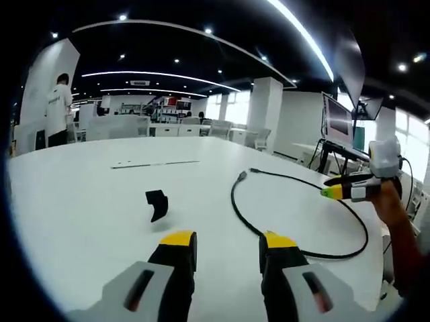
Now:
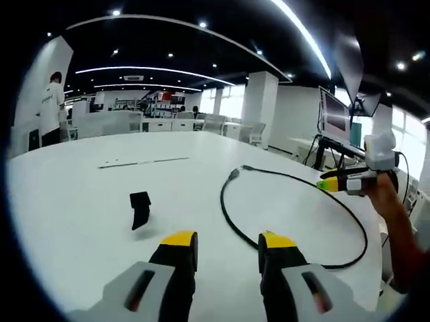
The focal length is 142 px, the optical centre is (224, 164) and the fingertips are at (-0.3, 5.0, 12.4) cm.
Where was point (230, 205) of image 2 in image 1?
[241, 204]
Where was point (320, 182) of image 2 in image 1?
[324, 189]
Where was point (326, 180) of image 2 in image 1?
[330, 188]
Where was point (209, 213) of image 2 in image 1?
[220, 212]
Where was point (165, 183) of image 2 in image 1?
[178, 183]
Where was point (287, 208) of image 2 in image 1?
[292, 207]
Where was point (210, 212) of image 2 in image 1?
[220, 211]
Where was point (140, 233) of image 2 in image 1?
[159, 224]
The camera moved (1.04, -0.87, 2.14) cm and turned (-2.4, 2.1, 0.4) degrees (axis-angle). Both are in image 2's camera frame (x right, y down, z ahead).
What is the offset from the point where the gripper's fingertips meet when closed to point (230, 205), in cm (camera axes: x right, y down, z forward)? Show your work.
Same point in image 1: (241, 204)
Lens distortion: small
Corrected for the turn = (241, 204) rotated by (2.4, -2.1, -0.4) degrees = (236, 197)
Parallax in y = 197 - 205 = -8 px, too small to triangulate
Depth by eye ≈ 23.4 cm
Right of the camera = (x - centre x) * depth / focal length = (230 - 224) * 23.4 / 142 = 1.0 cm
Down from the camera = (y - centre y) * depth / focal length = (205 - 164) * 23.4 / 142 = 6.8 cm
Offset = (right, down, depth) - fingertips = (1.0, 6.8, 23.4) - (-0.3, 5.0, 12.4) = (1.3, 1.8, 11.0) cm
Between the fingers? no
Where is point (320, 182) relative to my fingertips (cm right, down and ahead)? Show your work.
Same point in image 1: (324, 189)
Lens distortion: too large to triangulate
Depth by eye ≈ 23.1 cm
Right of the camera ≈ 18.7 cm
Down from the camera ≈ 3.4 cm
Offset = (right, down, depth) - fingertips = (18.7, 3.4, 23.1) - (-0.3, 5.0, 12.4) = (19.0, -1.6, 10.7) cm
Between the fingers? no
